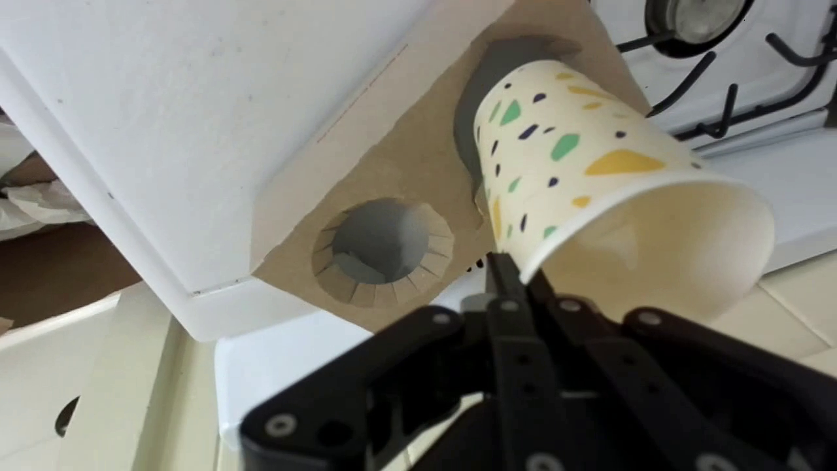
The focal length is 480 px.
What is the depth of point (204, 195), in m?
0.315
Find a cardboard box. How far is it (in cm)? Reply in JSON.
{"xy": [425, 164], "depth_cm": 24.9}
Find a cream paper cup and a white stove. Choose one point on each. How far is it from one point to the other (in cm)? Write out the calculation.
Cream paper cup: pixel (569, 164), depth: about 15.7 cm
White stove: pixel (765, 88), depth: about 42.4 cm
Offset in the image plane: about 27.7 cm
Depth offset = 42.4 - 15.7 = 26.7 cm
Straight-line distance = sqrt(offset in the image plane^2 + depth offset^2) = sqrt(27.7^2 + 26.7^2) = 38.5 cm
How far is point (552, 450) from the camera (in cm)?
7.2
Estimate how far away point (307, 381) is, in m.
0.097
